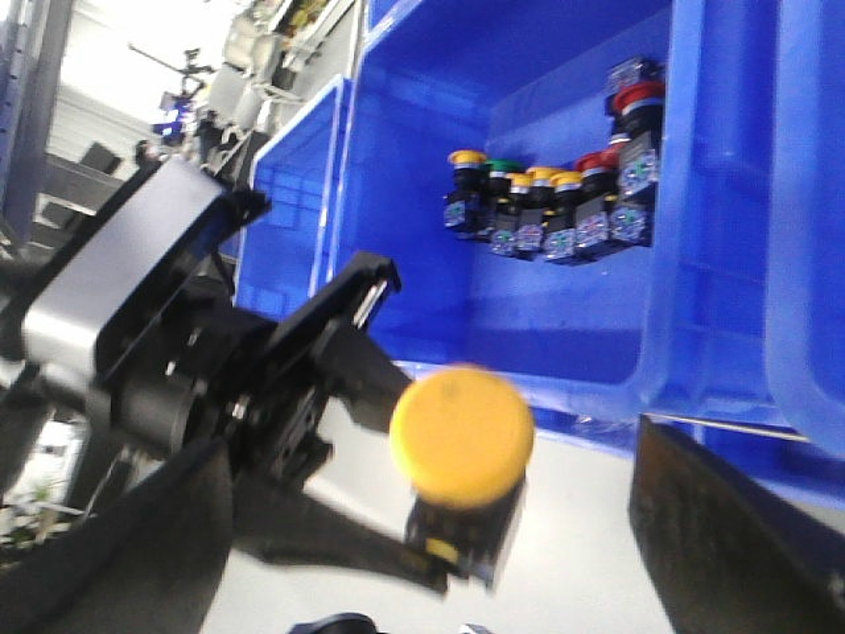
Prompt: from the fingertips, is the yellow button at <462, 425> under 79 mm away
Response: Yes.

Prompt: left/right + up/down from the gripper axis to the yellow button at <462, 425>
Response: Right: 8 mm, down: 20 mm.

